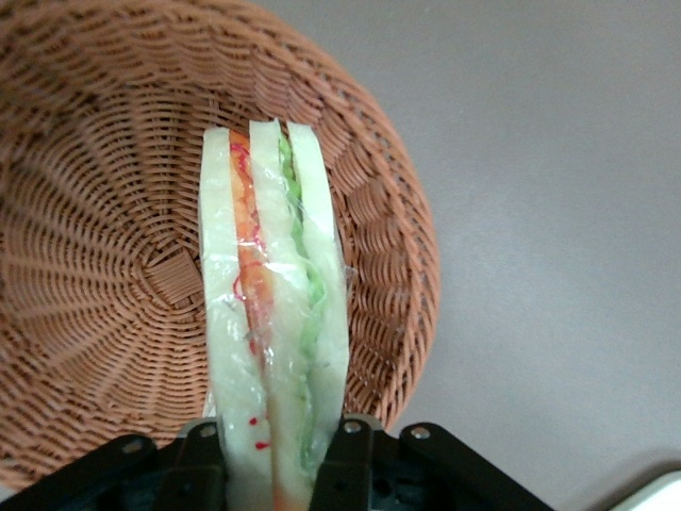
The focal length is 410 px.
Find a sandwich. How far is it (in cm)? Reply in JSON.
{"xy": [272, 268], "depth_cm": 11.8}
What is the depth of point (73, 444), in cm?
25.5
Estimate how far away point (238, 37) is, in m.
0.18
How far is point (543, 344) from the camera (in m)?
0.28
